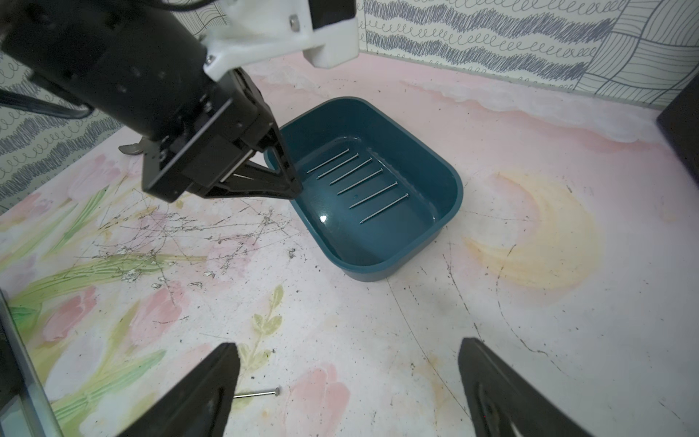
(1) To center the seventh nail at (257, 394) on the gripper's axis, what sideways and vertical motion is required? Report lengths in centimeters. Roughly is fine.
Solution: Left by 9 cm; down by 17 cm
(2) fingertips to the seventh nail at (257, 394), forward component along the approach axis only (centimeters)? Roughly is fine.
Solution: About 8 cm
